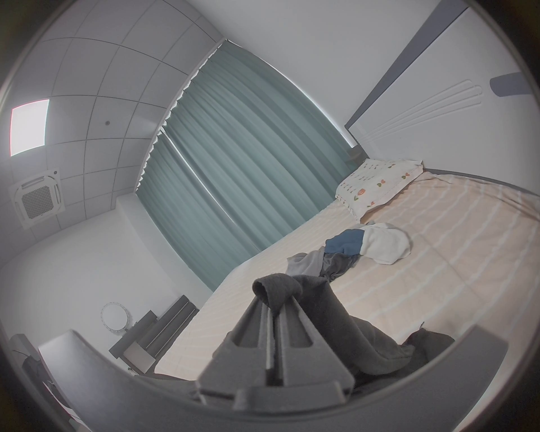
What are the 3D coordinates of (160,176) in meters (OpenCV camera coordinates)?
(-1.895, -0.698, 2.122)

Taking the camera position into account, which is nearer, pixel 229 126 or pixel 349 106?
pixel 349 106

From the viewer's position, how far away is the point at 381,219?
52.8cm

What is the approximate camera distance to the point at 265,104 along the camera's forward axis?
4.581 ft

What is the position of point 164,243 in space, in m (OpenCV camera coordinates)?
(-2.100, 0.554, 2.511)

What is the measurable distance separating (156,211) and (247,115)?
2.433m

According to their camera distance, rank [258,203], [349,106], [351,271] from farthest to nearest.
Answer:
[258,203], [349,106], [351,271]

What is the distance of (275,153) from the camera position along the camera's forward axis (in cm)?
155.6

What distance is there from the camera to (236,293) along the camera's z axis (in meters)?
1.024

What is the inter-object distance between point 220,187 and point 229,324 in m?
1.609

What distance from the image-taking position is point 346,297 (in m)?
0.375

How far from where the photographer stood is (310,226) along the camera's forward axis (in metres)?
1.165

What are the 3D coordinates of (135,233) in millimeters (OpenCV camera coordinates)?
(-2539, 316, 2142)

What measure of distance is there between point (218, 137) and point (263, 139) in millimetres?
609

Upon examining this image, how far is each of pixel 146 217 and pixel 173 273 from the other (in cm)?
127.7

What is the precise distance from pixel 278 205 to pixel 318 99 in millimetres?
1205

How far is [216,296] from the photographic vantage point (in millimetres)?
1275

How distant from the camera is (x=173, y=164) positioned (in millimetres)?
1973

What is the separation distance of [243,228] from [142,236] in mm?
2100

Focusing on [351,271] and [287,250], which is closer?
[351,271]

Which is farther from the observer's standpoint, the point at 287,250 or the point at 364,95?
the point at 287,250

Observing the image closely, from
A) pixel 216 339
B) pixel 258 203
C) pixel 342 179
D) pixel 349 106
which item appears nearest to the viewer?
pixel 216 339

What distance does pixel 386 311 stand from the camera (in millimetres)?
244
